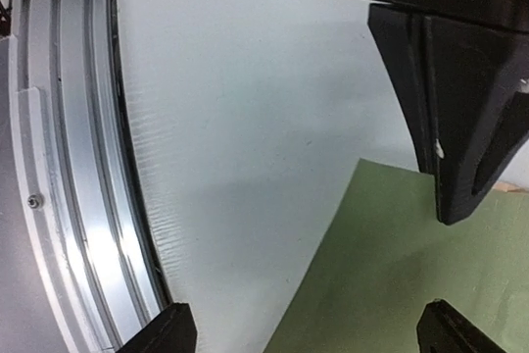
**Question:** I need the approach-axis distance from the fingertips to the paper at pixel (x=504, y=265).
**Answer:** about 7.0 inches

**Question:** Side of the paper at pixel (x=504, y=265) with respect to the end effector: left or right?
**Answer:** right

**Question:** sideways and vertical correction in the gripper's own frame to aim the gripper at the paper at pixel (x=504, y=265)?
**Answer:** right: 8.9 inches / down: 6.9 inches

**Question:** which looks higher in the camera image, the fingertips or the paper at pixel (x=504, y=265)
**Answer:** the paper at pixel (x=504, y=265)

